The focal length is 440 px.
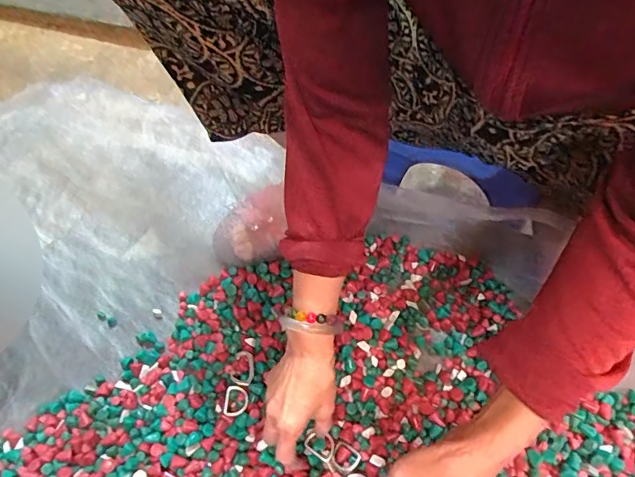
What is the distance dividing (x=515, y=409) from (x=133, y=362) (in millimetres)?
417

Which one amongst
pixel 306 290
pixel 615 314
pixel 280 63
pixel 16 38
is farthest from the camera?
pixel 16 38

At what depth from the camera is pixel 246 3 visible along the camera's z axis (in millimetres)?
318

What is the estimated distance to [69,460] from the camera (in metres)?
0.480

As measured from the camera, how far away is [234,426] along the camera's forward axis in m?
0.498

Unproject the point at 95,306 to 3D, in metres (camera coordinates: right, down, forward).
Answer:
(-0.280, 0.086, 0.557)

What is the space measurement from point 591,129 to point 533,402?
9.93 inches

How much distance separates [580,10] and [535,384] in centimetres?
24.2

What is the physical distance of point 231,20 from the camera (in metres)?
0.324

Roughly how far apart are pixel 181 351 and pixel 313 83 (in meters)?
0.363

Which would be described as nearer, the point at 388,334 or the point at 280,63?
the point at 280,63

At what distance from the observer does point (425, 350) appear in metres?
0.533

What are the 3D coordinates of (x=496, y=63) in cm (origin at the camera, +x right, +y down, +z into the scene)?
(11.2, -11.0, 27.8)

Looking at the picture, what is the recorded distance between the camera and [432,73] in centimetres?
42.6

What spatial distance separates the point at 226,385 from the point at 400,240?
28.4 centimetres

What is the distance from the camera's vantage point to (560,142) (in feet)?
1.387

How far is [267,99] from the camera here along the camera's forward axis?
1.311 ft

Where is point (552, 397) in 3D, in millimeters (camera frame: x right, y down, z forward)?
(165, 112, 311)

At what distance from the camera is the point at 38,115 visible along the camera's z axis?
2.236 feet

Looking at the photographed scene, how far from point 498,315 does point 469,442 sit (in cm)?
24.3

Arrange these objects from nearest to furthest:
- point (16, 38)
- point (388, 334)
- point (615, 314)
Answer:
point (615, 314)
point (388, 334)
point (16, 38)

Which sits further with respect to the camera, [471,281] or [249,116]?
[471,281]

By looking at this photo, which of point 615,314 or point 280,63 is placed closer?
point 615,314
